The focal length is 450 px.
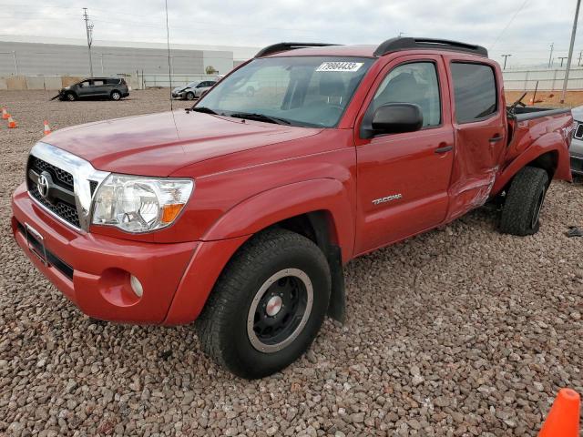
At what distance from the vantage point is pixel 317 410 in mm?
2309

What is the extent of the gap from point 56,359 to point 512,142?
4153 mm

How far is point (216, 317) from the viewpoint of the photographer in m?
2.15

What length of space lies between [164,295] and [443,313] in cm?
207

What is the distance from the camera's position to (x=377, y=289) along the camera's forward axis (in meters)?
3.54

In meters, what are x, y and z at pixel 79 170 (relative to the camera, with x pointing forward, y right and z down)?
(2.13, -1.00, -0.23)

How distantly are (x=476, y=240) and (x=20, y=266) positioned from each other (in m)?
4.22

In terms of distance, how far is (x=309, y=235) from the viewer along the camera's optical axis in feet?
8.91

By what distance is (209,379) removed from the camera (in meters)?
2.50

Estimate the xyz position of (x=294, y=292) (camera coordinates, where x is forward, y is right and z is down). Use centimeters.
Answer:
(257, 2, 42)

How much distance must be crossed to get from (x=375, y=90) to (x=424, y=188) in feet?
2.70

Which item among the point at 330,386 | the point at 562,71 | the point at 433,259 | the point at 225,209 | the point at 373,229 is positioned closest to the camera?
the point at 225,209

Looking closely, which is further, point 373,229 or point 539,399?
point 373,229

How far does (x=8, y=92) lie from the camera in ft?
115

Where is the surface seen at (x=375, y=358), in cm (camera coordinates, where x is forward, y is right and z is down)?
(271, 51, 84)

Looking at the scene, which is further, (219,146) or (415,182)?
(415,182)

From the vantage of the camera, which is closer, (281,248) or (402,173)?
(281,248)

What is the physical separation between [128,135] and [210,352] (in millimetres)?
1275

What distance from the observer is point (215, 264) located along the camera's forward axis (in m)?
2.05

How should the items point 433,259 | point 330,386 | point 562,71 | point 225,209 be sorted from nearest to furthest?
point 225,209 → point 330,386 → point 433,259 → point 562,71

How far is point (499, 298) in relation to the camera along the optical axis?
3.45m

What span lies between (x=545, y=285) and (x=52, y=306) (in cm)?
378

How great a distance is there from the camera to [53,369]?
2541 mm
